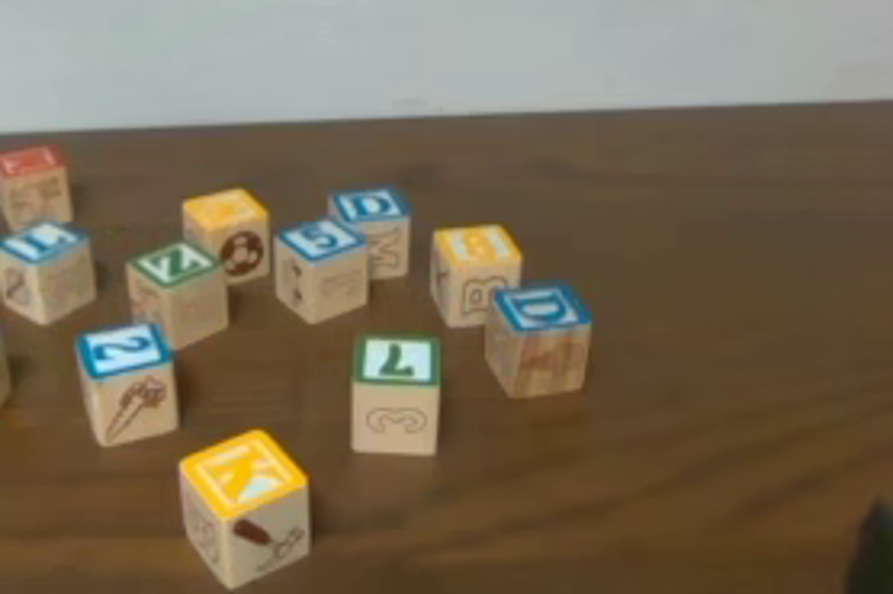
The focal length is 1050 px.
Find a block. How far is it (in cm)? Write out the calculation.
Location: (239, 480)
Edge pixels: (220, 443), (273, 570)
Apparent span = √((273 - 220)² + (570 - 443)²) = 138 px
Real span ≈ 4.1 cm
Depth = focal length · real span / apparent span = 1050 · 4.1 / 138 = 31.2 cm
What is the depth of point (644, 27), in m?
0.61
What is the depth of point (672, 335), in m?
0.42
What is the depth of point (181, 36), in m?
0.59
